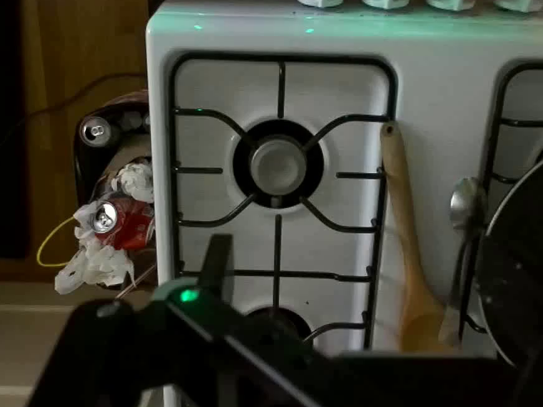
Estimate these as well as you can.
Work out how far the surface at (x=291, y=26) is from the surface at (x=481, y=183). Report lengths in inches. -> Around 10.1 inches.
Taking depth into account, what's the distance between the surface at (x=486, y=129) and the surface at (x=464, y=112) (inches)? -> Around 1.2 inches.
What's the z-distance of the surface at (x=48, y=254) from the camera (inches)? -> Around 60.0 inches.
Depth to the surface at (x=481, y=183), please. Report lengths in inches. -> Around 19.2 inches.
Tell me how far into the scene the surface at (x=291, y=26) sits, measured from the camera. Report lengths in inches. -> Around 17.8 inches.
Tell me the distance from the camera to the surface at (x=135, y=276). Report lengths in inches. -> Around 32.0 inches.
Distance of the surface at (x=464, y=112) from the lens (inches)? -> Around 18.4 inches.
